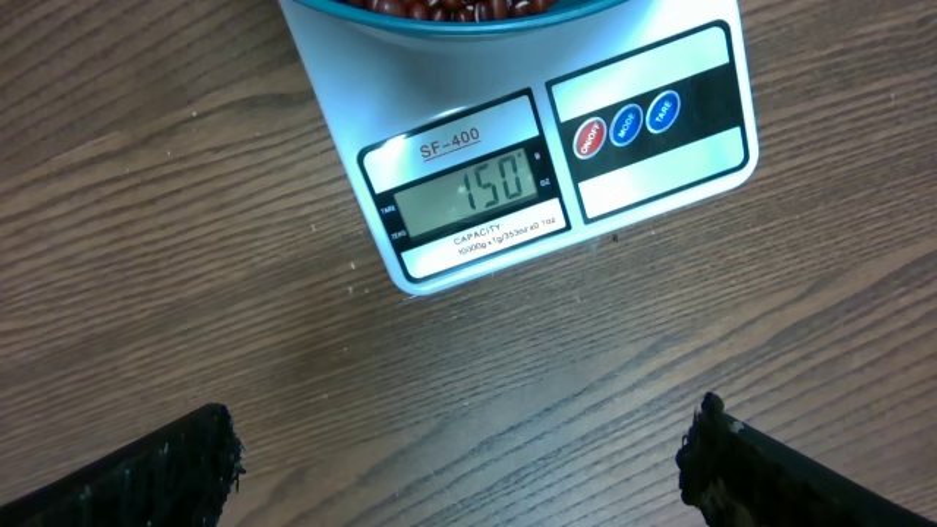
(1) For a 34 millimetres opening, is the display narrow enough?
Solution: yes
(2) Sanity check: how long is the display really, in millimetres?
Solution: 52
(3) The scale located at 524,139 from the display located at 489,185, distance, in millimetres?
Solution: 21
